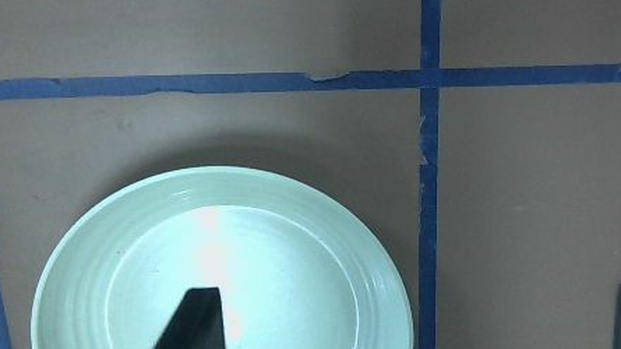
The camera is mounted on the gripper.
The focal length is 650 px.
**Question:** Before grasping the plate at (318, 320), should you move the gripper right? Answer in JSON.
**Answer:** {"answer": false}

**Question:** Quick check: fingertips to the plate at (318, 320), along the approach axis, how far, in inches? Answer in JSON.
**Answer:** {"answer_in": 7.3}

